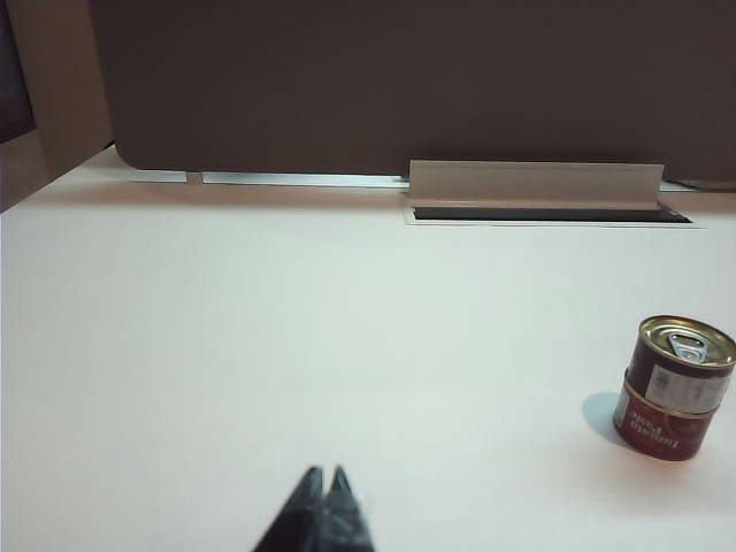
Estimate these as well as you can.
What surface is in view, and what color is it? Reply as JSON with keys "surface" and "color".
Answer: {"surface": "table", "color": "white"}
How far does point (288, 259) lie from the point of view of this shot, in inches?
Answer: Point (288, 259) sits about 23.0 inches away.
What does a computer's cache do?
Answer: It keeps frequently used data close at hand so it can be accessed faster.
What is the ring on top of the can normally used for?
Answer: It is pulled to open the can without a can opener.
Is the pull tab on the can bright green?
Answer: No, it's silver.
